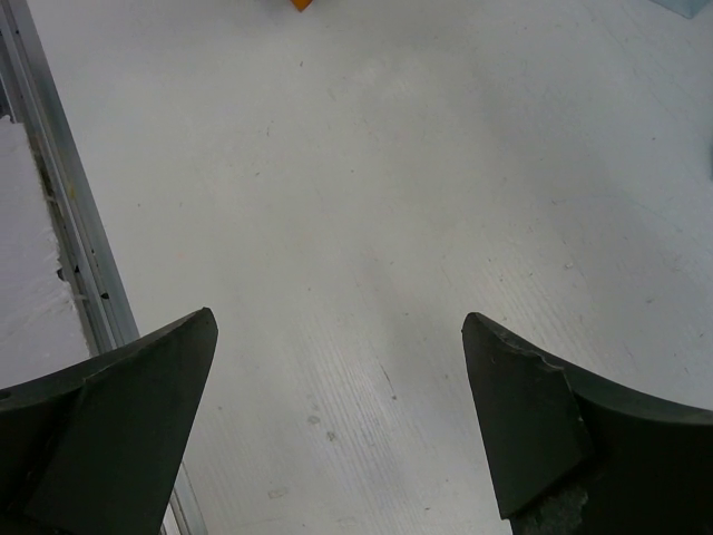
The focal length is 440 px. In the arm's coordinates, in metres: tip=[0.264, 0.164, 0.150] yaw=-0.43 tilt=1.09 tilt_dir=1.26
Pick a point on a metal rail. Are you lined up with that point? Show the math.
Metal rail: at (67, 223)
Spot straight below the gripper: (393, 340)
Offset right in the picture ≈ -0.274 m
Offset up in the picture ≈ 0.096 m
Picture right, in the arm's axes = (cos(yaw), sin(yaw)) = (cos(-0.43), sin(-0.43)) = (0.909, -0.417)
Picture up, in the arm's axes = (-sin(yaw), cos(yaw)) = (0.417, 0.909)
Move = offset right * picture right + offset up * picture up = -0.274 * (0.909, -0.417) + 0.096 * (0.417, 0.909) = (-0.209, 0.202) m
New position = tip + move = (0.264, 0.164) + (-0.209, 0.202) = (0.055, 0.366) m
Length of the move = sqrt((-0.209)^2 + 0.202^2) = 0.291 m
Lined up (within 0.02 m)? 0.291 >= 0.02, so no
